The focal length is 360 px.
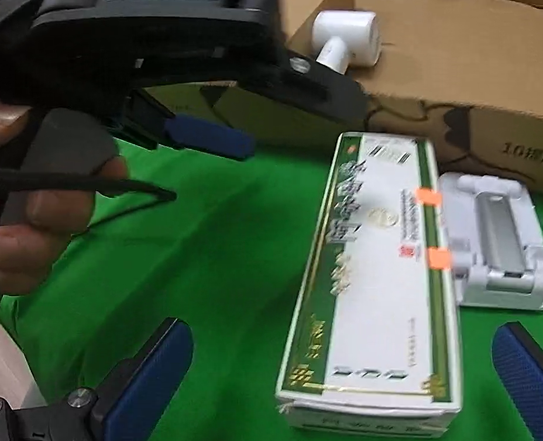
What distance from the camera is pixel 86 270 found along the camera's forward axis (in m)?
0.222

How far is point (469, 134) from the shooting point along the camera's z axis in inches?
6.94

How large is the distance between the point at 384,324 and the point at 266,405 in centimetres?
6.5

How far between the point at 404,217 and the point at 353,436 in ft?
0.320

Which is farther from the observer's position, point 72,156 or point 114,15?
point 72,156

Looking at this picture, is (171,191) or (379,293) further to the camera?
(171,191)

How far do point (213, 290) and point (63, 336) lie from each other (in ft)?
0.344

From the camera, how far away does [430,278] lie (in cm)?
12.8

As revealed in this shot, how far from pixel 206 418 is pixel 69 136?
4.90 inches

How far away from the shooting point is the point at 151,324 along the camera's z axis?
183mm

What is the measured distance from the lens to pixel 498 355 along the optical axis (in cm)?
9.1

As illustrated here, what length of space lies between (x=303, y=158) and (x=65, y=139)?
0.594ft

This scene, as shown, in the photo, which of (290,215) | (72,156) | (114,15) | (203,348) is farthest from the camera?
(290,215)

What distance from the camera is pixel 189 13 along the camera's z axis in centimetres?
7.0

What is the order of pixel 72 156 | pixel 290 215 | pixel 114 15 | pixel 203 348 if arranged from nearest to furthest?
pixel 114 15
pixel 72 156
pixel 203 348
pixel 290 215

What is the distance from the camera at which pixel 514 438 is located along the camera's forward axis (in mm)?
105

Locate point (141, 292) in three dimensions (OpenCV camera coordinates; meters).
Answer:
(-0.078, 0.041, 0.200)

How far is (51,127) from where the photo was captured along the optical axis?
93 millimetres

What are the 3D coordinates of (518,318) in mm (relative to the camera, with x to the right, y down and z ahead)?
(119, 50, 142)

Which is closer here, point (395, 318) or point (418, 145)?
point (395, 318)

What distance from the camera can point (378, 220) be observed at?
6.03 inches

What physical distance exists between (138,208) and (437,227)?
8.00 inches

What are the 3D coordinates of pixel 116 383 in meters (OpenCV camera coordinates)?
(-0.040, 0.039, 0.077)
